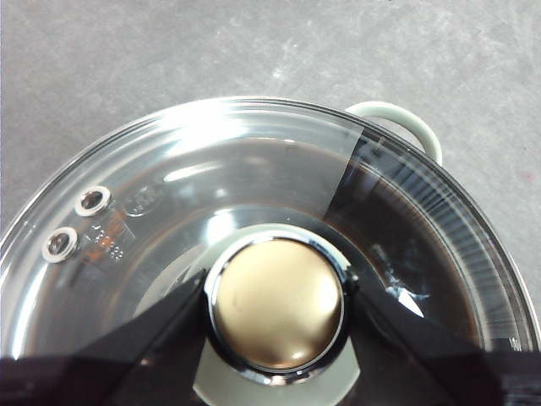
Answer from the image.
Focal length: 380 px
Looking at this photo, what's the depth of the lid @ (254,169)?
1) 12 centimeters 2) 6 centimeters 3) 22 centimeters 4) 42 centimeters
3)
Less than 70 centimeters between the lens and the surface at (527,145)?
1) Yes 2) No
1)
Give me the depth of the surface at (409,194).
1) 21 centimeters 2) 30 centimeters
1)
